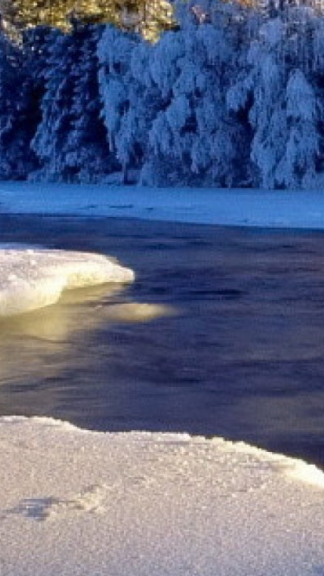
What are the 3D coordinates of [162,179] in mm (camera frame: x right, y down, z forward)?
(18, -4696, 44412)

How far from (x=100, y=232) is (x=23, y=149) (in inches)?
1036

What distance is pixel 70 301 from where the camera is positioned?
55.8 ft

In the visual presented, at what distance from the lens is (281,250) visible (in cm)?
2536

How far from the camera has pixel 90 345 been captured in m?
13.2

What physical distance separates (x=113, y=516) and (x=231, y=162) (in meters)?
37.1

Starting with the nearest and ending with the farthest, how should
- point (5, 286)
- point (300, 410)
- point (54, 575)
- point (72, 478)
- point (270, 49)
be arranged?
1. point (54, 575)
2. point (72, 478)
3. point (300, 410)
4. point (5, 286)
5. point (270, 49)

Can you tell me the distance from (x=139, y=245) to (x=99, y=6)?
21240 millimetres

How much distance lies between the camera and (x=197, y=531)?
191 inches

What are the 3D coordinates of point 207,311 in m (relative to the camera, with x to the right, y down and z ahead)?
(0.72, 0.37, 16.34)

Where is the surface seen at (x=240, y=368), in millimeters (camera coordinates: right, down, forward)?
(909, 923, 12040)

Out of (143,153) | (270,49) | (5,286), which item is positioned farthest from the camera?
(143,153)

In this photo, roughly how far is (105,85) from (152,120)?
2940mm

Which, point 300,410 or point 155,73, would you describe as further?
point 155,73

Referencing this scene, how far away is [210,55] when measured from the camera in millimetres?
39234

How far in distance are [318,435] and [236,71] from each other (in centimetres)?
3202

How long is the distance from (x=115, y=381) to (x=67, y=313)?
4.66 m

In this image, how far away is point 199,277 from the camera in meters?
20.6

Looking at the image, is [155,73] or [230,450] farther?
[155,73]

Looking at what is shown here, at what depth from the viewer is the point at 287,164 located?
38980 millimetres

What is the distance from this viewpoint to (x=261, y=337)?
46.1ft

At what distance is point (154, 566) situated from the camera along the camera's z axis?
436 centimetres

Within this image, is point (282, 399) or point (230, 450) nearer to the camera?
point (230, 450)
